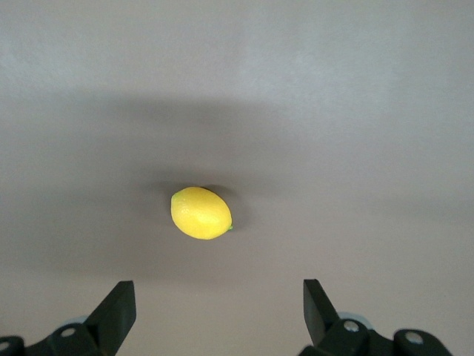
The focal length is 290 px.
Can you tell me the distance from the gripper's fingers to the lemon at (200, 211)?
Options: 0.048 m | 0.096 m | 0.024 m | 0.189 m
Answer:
0.189 m
